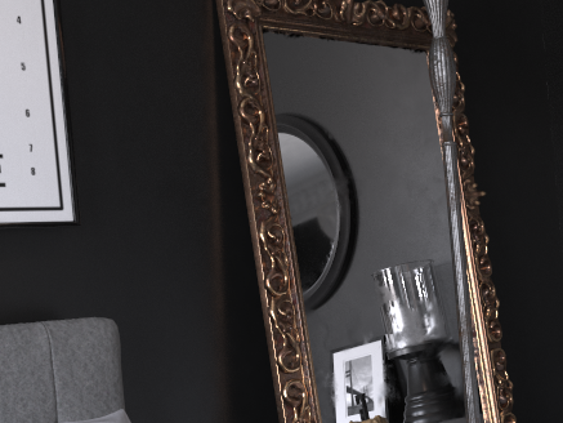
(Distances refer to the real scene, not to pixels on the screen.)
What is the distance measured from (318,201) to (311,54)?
0.44 meters

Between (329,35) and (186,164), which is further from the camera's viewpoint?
(329,35)

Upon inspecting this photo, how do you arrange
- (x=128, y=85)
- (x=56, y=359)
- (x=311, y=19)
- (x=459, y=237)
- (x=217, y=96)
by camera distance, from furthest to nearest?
(x=311, y=19) > (x=217, y=96) > (x=128, y=85) > (x=459, y=237) > (x=56, y=359)

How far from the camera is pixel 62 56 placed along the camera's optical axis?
276cm

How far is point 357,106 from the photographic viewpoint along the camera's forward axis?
3.46 metres

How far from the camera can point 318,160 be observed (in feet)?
10.8

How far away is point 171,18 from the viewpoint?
3076 mm

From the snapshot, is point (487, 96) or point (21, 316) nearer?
point (21, 316)

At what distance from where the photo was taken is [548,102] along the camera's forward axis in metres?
4.24

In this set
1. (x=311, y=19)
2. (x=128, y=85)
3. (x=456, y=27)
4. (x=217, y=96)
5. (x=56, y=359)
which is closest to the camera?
(x=56, y=359)

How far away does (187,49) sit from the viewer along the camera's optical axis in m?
3.10

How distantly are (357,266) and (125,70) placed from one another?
0.88 m

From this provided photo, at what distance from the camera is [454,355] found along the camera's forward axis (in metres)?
3.53

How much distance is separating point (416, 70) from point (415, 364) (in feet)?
3.09

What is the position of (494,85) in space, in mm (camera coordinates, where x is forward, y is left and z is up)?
(4024, -733, 429)

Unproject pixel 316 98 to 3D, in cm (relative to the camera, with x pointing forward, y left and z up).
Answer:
(334, -10, 32)

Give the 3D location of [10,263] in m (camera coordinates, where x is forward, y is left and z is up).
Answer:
(2.65, 0.63, -0.12)

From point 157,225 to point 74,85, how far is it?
410 mm

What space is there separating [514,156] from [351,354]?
120 centimetres

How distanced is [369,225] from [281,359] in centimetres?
57

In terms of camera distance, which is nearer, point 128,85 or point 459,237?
point 459,237

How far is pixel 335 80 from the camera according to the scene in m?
3.41

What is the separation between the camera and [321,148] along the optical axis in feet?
10.9
